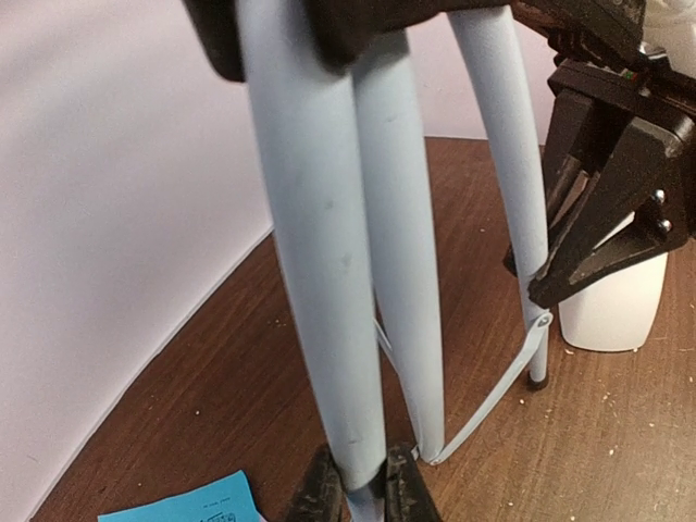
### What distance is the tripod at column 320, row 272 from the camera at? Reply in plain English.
The z-distance from the camera to the tripod at column 320, row 272 is 4.9 cm.

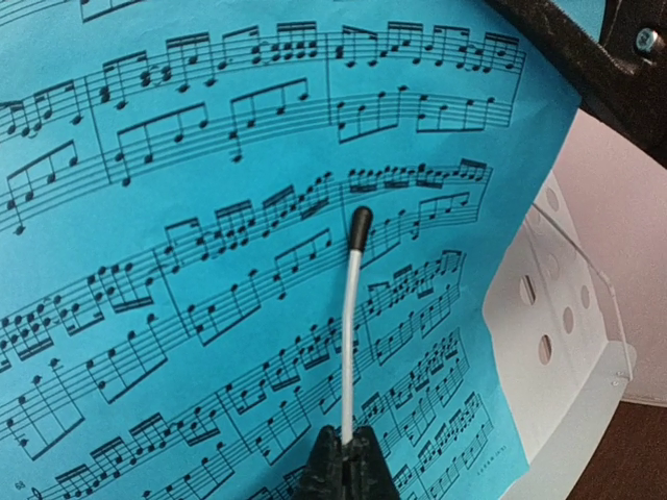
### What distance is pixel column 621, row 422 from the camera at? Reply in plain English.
The z-distance from the camera to pixel column 621, row 422 is 52.8 cm.

